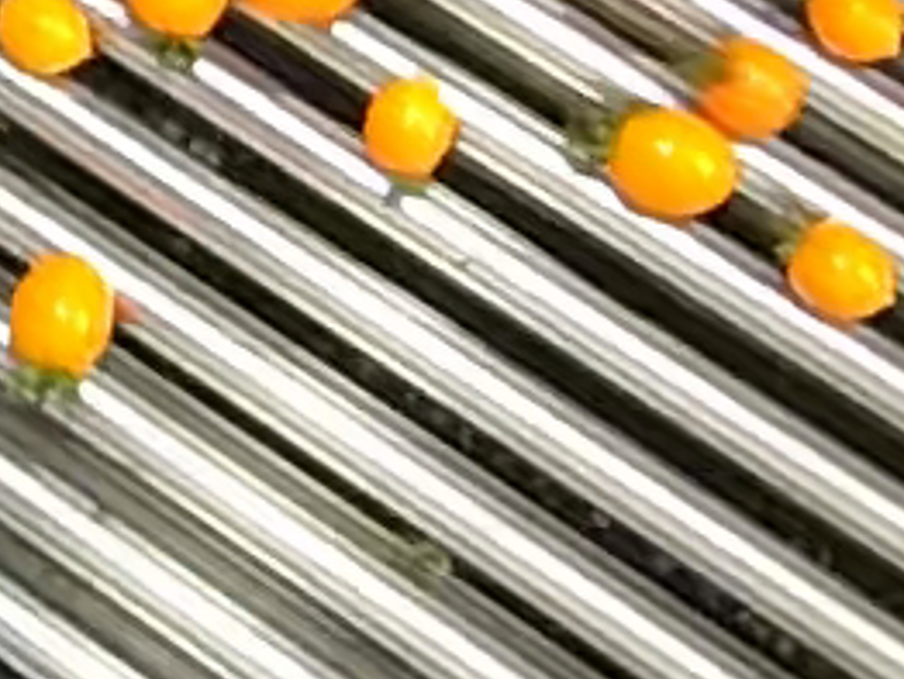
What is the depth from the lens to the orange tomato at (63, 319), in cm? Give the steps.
Edge pixels: (58, 251), (58, 402)
Actual size across the view ≈ 4.3 cm
Size in the image = 402 - 251 = 151 px
Focal length ≈ 1970 px
Depth = focal length * actual size / size in the image = 1970 * 4.3 / 151 = 56.1 cm
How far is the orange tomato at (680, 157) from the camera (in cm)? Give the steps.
Edge pixels: (602, 168), (740, 167)
Actual size across the view ≈ 3.8 cm
Size in the image = sqrt((740 - 602)^2 + (168 - 167)^2) = 138 px
Depth = focal length * actual size / size in the image = 1970 * 3.8 / 138 = 54.2 cm
